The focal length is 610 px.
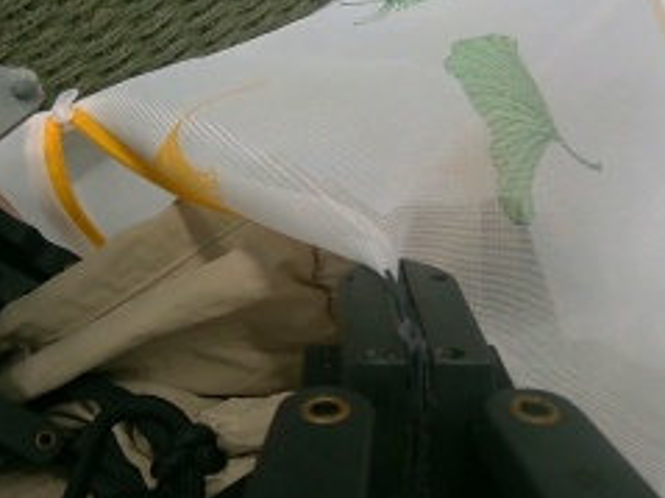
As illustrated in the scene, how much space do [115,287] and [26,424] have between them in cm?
4.1

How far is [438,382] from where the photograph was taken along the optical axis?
0.077 m

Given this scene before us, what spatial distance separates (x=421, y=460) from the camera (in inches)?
3.08

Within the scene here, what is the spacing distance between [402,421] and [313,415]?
0.051ft

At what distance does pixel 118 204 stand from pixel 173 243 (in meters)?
0.180

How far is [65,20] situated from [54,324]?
20.5 centimetres

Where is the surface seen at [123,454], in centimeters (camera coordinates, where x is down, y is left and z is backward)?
(5.1, 5.1, -14.8)

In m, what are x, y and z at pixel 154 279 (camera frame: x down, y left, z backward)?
(0.007, 0.042, -0.144)

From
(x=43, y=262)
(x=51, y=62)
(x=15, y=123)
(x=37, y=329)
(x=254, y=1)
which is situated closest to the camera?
(x=15, y=123)

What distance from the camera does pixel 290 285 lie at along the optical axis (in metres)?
0.134

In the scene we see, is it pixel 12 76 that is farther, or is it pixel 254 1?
pixel 254 1

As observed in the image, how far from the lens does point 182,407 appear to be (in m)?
0.156

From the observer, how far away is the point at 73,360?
0.140 metres

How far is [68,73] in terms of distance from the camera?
0.312 m

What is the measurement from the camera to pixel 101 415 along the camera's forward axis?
0.474 ft

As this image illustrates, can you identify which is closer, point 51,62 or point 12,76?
point 12,76

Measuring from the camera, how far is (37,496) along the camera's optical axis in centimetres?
14.8

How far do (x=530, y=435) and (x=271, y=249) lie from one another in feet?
0.270

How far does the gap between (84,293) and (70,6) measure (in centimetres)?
20.4

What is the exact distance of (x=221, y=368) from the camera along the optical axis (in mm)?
159

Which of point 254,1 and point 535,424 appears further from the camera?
point 254,1

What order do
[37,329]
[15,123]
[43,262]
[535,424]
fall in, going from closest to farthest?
[535,424] < [15,123] < [37,329] < [43,262]

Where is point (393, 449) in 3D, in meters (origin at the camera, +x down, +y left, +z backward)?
(0.027, -0.008, -0.079)
